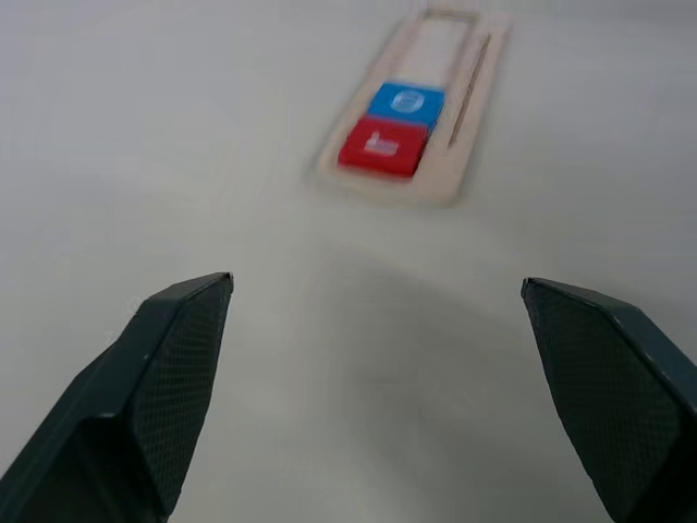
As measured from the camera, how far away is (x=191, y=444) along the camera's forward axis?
0.076 m

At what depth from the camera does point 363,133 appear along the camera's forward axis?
0.636 ft

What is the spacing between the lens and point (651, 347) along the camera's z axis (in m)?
0.064

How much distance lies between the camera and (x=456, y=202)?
18.1 centimetres

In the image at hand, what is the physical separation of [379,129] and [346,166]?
23mm

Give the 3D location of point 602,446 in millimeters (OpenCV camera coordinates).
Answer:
(42, 31, 71)

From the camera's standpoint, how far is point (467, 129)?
200 mm

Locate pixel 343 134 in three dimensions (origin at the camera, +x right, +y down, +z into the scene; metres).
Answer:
(-0.003, -0.063, 0.209)

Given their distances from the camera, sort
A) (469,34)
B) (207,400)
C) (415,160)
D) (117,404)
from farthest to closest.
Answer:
(469,34)
(415,160)
(207,400)
(117,404)

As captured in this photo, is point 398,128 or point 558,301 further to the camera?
point 398,128

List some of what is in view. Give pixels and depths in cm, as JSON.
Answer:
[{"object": "tray", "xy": [479, 76], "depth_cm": 22.5}]

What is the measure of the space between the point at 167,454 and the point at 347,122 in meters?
0.183

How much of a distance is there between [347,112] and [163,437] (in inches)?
7.52

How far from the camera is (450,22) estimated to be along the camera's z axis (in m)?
0.269

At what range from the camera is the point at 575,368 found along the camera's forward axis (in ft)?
0.263

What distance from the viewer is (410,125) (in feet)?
0.635

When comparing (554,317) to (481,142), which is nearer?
(554,317)
